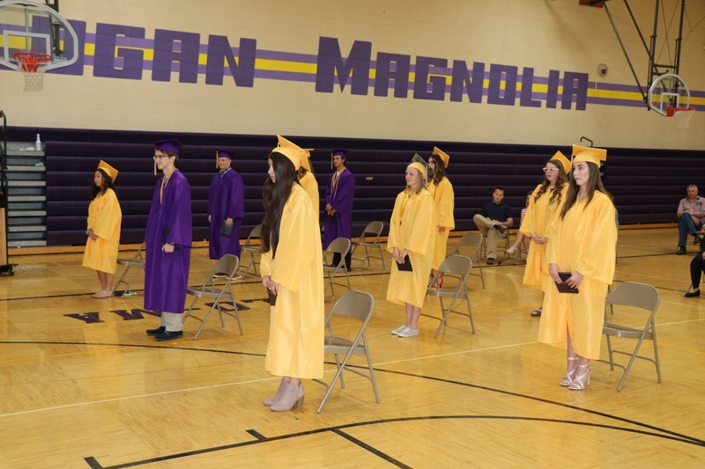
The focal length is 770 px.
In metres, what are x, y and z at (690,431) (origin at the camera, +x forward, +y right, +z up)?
(5.20, 2.29, -1.34)

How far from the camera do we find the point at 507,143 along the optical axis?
1772 cm

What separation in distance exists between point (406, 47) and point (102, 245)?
886 cm

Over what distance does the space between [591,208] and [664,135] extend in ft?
52.0

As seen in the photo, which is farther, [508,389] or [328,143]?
[328,143]

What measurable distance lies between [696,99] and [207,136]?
1361 centimetres

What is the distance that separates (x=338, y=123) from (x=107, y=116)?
179 inches

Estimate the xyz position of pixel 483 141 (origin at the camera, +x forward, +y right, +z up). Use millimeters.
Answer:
(17453, 2972, 2121)

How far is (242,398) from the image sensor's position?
5.64 metres

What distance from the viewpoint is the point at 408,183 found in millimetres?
7691

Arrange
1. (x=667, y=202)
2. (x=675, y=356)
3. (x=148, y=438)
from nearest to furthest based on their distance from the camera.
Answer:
(x=148, y=438), (x=675, y=356), (x=667, y=202)

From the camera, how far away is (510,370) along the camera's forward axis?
662 cm

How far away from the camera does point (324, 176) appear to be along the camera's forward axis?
15.3 m

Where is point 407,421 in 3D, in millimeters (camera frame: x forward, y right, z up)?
(5234, 375, -1278)

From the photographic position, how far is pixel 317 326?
520 centimetres

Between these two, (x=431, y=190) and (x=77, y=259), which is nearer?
(x=431, y=190)

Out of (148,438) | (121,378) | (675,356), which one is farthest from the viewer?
(675,356)

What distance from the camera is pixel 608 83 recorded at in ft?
62.7

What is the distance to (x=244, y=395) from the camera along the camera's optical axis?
5.71 m

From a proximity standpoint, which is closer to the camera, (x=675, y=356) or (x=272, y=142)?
(x=675, y=356)

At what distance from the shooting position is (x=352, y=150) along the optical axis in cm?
1544

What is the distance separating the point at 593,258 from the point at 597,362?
164cm

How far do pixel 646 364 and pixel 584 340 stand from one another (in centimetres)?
143
